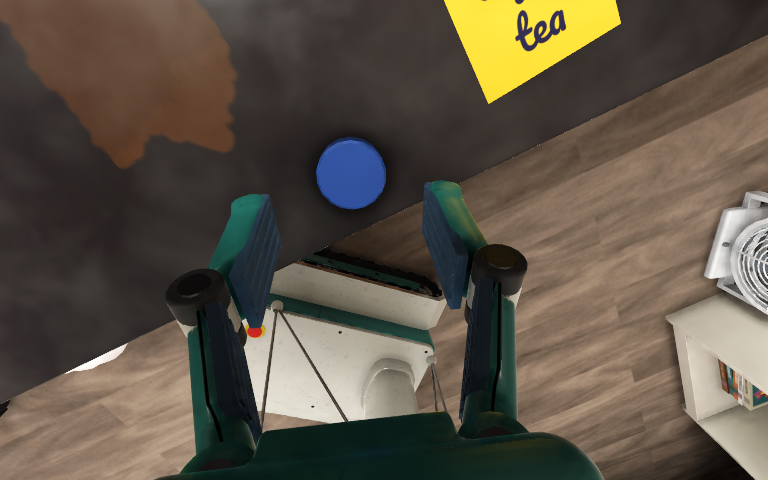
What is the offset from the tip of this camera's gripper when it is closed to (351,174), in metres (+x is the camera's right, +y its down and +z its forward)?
(-0.003, -0.028, 0.039)

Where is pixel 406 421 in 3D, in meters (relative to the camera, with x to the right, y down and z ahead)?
(0.004, 0.030, 0.060)

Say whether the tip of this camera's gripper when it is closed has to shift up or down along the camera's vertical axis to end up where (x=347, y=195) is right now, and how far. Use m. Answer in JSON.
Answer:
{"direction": "up", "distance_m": 0.019}

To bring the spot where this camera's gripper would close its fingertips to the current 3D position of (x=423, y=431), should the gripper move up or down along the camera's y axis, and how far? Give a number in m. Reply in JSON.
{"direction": "down", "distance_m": 0.034}

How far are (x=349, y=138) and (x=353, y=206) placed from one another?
0.108 feet

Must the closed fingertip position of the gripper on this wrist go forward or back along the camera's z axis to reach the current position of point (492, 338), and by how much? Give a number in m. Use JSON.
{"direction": "back", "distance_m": 0.053}

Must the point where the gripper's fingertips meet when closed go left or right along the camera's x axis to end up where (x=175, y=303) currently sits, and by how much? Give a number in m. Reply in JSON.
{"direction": "left", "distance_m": 0.041}

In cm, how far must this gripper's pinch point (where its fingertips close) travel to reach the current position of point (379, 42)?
9.3

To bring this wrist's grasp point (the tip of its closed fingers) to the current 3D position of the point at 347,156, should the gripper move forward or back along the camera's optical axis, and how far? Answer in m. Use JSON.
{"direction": "forward", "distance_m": 0.036}

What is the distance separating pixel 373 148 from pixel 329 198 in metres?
0.032

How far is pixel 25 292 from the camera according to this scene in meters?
0.198

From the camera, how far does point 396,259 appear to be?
108.6 cm

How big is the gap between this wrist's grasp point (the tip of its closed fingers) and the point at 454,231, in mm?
40

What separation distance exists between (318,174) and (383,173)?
31mm

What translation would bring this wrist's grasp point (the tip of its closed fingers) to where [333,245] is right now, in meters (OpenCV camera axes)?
(-0.134, 0.019, 0.914)

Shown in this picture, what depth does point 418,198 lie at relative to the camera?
0.648 ft

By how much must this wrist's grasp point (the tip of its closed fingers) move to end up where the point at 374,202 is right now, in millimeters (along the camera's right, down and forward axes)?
(7, -17, 60)

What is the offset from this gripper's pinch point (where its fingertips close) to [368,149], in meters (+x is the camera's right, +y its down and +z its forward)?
(0.005, -0.039, 0.035)

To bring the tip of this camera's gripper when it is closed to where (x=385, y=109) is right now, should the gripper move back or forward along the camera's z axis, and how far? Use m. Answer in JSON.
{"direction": "forward", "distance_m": 0.042}

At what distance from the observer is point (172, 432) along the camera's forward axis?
4.179 ft
